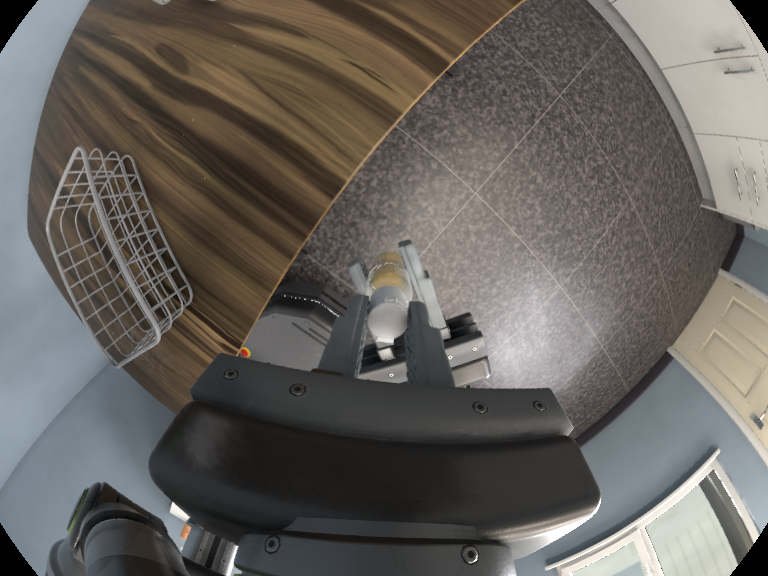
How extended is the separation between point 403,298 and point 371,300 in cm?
1.9

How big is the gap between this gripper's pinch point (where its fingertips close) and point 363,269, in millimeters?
53

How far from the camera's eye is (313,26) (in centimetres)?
17.3

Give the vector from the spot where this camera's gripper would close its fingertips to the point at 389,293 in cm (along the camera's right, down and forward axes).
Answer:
(0.1, -1.2, -1.0)

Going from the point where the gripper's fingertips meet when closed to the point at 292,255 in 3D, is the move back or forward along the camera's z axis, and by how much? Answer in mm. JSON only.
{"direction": "forward", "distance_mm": 106}

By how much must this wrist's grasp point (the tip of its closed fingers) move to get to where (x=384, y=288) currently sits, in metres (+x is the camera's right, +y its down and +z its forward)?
(-0.002, -0.014, -0.003)

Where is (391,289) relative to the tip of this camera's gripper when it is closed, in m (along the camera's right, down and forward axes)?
(0.002, -0.014, -0.004)

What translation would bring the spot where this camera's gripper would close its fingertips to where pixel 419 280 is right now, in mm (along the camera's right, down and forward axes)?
(24, -20, 37)

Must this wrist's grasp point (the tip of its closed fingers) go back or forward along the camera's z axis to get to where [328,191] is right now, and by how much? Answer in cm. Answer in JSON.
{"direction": "forward", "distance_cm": 8.0}

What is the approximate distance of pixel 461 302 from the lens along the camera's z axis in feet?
3.646

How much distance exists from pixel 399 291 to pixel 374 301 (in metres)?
0.019

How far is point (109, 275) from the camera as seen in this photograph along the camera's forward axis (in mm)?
287

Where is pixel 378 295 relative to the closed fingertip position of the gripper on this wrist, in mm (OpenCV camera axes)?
(-5, -10, -9)

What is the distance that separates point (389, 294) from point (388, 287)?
10 mm

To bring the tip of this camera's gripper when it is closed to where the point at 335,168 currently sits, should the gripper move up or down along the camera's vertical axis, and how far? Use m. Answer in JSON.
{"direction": "up", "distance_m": 0.127}

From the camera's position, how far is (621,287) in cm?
105.4

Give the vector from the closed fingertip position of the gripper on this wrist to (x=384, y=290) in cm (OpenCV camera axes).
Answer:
(-0.2, -1.3, -0.6)

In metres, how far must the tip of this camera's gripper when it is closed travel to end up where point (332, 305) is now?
0.838

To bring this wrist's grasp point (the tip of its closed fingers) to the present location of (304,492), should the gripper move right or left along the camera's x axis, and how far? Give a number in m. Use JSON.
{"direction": "left", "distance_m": 0.017}

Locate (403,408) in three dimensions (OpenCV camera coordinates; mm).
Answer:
(5, 31, 66)
